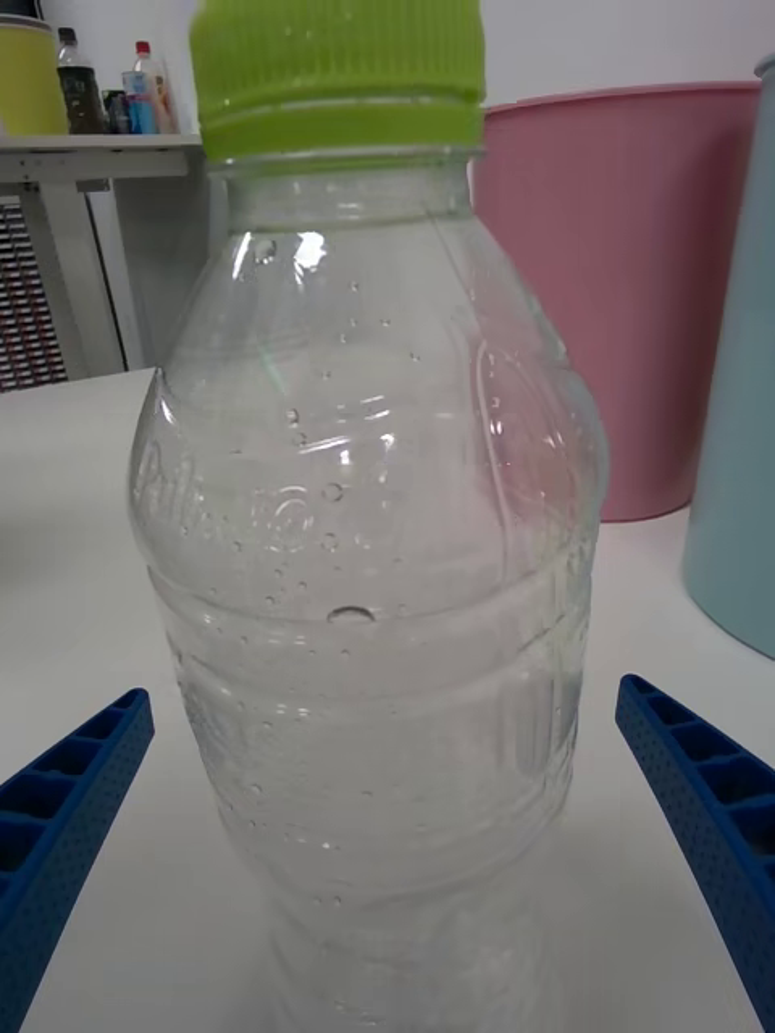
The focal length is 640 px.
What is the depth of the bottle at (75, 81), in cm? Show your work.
Actual size ≈ 6.2 cm
Opposite edges: (62, 84), (94, 78)
Size in pixels = √((94 - 62)² + (84 - 78)²) = 33 px
Depth = focal length · actual size / size in pixels = 640 · 6.2 / 33 = 120.2 cm
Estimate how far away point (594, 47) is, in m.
0.501
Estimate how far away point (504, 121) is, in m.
0.311
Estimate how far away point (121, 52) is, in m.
1.751
